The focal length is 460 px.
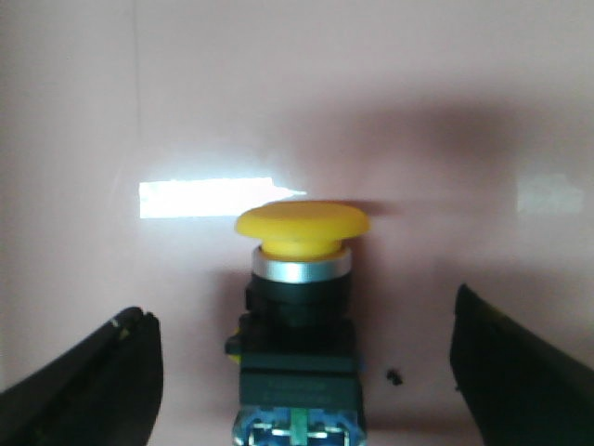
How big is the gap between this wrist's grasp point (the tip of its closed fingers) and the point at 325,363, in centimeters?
1.4

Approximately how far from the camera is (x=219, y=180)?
156 millimetres

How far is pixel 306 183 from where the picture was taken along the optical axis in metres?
0.153

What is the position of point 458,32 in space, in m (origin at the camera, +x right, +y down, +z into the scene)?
(0.052, -0.057, 0.147)

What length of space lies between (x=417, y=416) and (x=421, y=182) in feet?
0.260

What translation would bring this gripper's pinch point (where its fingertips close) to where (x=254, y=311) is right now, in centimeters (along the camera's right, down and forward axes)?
(-1.5, -0.3, 1.8)

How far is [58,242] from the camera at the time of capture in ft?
0.530

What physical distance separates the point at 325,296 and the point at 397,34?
0.087m

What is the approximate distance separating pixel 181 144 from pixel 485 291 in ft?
0.370

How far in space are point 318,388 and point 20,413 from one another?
0.075m

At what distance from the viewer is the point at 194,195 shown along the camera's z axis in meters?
0.157

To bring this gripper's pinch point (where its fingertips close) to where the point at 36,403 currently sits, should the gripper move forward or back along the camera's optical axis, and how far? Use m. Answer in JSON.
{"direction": "back", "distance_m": 0.043}

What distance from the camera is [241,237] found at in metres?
0.157

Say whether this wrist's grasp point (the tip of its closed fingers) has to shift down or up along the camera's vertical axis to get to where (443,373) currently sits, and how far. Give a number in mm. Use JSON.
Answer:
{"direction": "down", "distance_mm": 22}

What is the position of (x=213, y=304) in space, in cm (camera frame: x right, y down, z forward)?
(-2.8, 3.2, 15.9)

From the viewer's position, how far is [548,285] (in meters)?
0.150

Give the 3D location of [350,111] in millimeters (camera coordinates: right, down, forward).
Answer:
(19, -33, 151)

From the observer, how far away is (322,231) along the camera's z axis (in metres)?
0.121

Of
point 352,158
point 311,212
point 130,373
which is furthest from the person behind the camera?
point 352,158

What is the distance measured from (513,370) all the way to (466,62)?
0.325ft

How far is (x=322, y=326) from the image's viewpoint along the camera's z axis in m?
0.127

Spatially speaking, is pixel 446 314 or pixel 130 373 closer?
pixel 130 373

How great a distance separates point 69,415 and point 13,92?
0.413ft

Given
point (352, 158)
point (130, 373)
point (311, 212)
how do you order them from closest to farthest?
point (130, 373)
point (311, 212)
point (352, 158)

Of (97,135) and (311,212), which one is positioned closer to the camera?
(311,212)

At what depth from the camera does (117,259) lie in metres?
0.160
